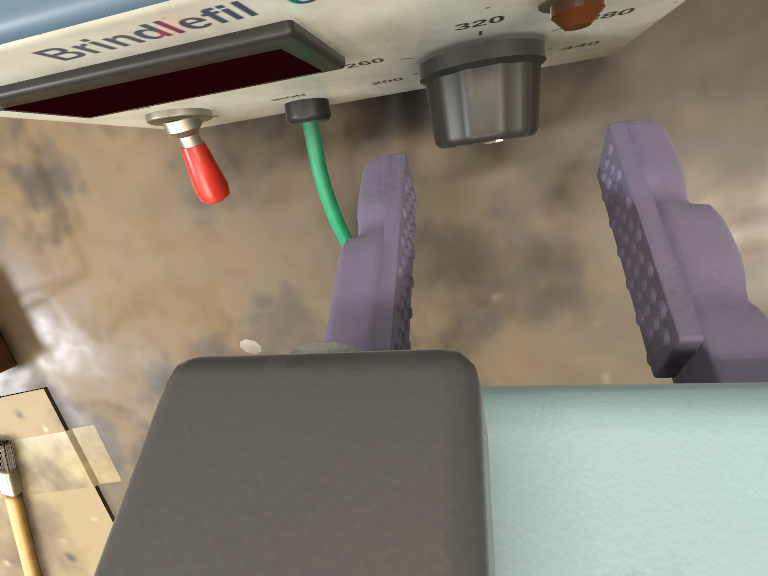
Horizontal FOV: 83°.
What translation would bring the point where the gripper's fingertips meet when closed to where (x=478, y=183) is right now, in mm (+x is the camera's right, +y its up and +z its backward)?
(26, 8, -40)

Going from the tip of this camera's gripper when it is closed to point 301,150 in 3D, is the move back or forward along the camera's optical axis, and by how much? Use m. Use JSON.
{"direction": "forward", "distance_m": 0.050}

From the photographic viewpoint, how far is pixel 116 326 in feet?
0.68

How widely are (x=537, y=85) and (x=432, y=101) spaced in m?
0.02

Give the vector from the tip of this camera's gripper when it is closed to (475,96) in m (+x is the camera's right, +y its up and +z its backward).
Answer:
(0.012, 0.011, 0.022)

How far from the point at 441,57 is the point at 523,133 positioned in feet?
0.08

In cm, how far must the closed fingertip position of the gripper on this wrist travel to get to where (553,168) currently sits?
6.1

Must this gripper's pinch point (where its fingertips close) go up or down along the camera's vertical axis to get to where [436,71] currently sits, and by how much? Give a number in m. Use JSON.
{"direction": "up", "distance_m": 0.018}

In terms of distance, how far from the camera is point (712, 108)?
13.4 centimetres

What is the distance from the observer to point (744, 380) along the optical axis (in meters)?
0.06

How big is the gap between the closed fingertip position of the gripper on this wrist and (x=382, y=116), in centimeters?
5.2

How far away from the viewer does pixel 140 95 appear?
3.41 inches

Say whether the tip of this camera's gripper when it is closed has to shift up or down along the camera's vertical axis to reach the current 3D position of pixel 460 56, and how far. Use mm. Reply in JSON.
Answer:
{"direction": "up", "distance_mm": 18}

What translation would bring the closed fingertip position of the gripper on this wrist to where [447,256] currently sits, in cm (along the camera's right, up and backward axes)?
(1.6, -1.8, -5.0)

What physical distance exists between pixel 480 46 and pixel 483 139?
1.8 centimetres

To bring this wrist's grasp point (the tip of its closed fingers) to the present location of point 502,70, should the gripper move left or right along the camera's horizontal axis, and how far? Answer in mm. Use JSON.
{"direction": "right", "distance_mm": 17}

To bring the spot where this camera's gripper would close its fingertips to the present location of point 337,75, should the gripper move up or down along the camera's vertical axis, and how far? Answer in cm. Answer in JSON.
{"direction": "up", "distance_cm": 2.1}

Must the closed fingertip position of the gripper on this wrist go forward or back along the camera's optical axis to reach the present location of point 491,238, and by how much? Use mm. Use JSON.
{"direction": "forward", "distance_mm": 45}

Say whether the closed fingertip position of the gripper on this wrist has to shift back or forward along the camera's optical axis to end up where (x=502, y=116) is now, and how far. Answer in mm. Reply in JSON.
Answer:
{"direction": "back", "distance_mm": 21}

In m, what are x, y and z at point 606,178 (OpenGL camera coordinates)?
(0.051, 0.025, -0.099)
